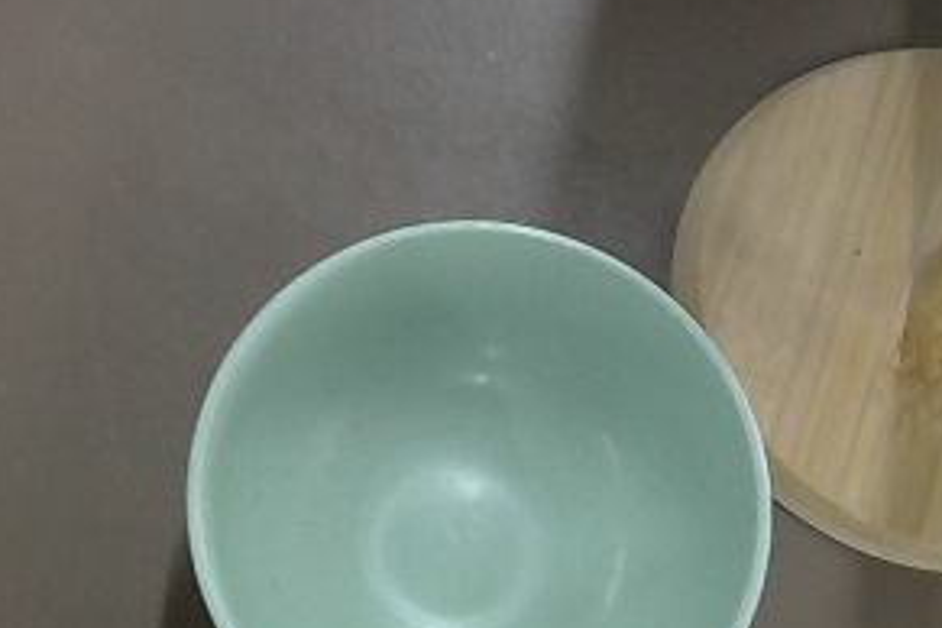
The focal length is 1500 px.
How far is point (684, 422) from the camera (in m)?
0.363
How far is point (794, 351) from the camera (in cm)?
40.3
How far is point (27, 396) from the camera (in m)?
0.407
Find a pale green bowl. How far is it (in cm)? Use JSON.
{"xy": [477, 490], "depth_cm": 38.9}
